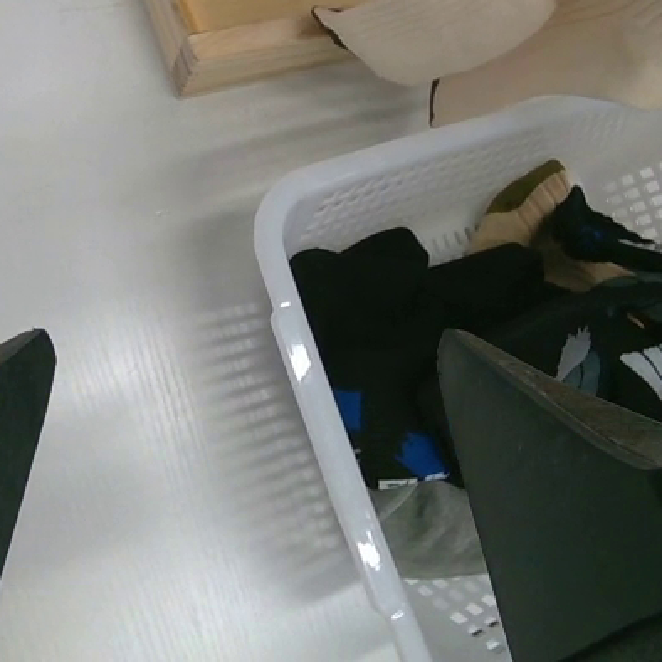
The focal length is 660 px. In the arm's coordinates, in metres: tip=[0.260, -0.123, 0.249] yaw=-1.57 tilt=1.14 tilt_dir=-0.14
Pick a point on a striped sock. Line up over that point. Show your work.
Striped sock: at (659, 5)
Going straight down, the gripper lands at: (129, 394)
Error right in the picture: about 0.217 m
Error up in the picture: about 0.171 m
Picture right, in the arm's axes = (cos(yaw), sin(yaw)) = (cos(-1.57), sin(-1.57)) = (0.001, -1.000)
Picture up, in the arm's axes = (-sin(yaw), cos(yaw)) = (1.000, 0.001)
Move = error right * picture right + error up * picture up = 0.217 * (0.001, -1.000) + 0.171 * (1.000, 0.001) = (0.171, -0.217) m
Target = tip + move = (0.260, -0.123) + (0.171, -0.217) = (0.431, -0.340) m
Distance to move = sqrt(0.171^2 + (-0.217)^2) = 0.276 m
Lined up already (within 0.02 m)? 0.276 >= 0.02, so no
